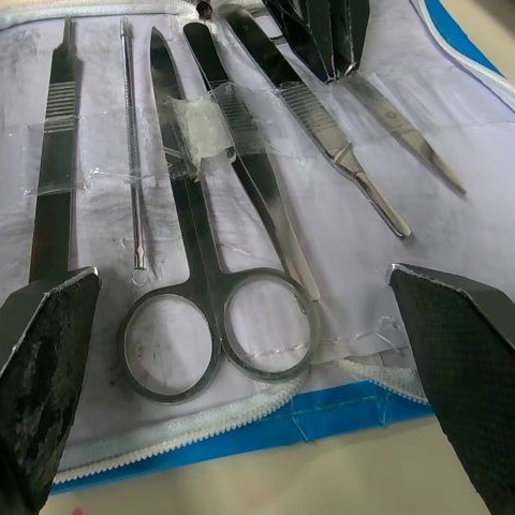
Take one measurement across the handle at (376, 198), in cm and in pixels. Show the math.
Physical span ≈ 2.3 cm
Endpoints: (357, 174), (406, 236)
Span in pixels = √((406 − 357)² + (236 − 174)²) = 79 px
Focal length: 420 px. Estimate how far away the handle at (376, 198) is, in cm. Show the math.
Depth = focal length × physical span / span in pixels = 420 × 2.3 / 79 = 12.2 cm
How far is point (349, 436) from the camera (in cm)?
9.0
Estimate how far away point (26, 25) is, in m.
0.17
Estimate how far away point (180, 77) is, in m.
0.15
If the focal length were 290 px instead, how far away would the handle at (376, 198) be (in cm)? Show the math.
Depth = focal length × physical span / span in pixels = 290 × 2.3 / 79 = 8.4 cm
